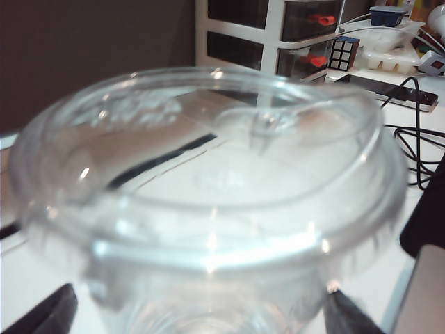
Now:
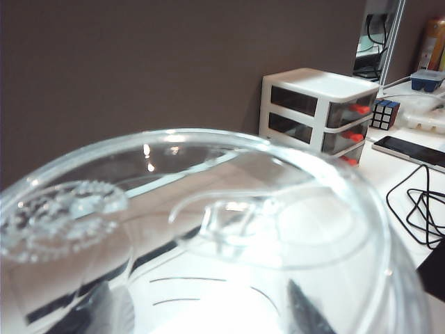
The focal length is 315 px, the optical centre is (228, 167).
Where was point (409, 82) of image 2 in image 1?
[368, 20]
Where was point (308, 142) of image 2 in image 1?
[257, 67]
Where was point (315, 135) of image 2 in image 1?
[267, 55]
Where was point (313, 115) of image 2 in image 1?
[263, 26]
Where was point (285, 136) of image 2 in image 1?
[228, 63]
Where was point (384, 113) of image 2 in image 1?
[343, 50]
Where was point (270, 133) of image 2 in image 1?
[210, 63]
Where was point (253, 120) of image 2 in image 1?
[186, 47]
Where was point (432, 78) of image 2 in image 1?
[394, 10]
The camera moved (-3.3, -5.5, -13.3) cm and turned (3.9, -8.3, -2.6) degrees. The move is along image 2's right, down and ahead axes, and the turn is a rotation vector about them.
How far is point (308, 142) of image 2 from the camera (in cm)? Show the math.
Match in image 1: (257, 67)
Lens distortion: small
Corrected for the turn = (257, 67) rotated by (-3.9, 8.3, 2.6) degrees = (307, 90)
Parallax in y = 90 - 142 = -52 px
Pixels from centre = 90 - 167 = -77 px
Depth = (focal length × move down - pixels from centre × move ahead) / parallax = (315 × (-5.5) - (-77) × (-13.3)) / (-52) = (-1732.5 - 1024.1) / (-52) = -2756.6 / (-52) = 53.0 cm
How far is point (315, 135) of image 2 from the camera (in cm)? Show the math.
Match in image 1: (267, 55)
Lens distortion: small
Corrected for the turn = (267, 55) rotated by (-3.9, 8.3, 2.6) degrees = (318, 79)
Parallax in y = 79 - 135 = -56 px
Pixels from centre = 79 - 167 = -88 px
Depth = (focal length × move down - pixels from centre × move ahead) / parallax = (315 × (-5.5) - (-88) × (-13.3)) / (-56) = (-1732.5 - 1170.4) / (-56) = -2902.9 / (-56) = 51.8 cm
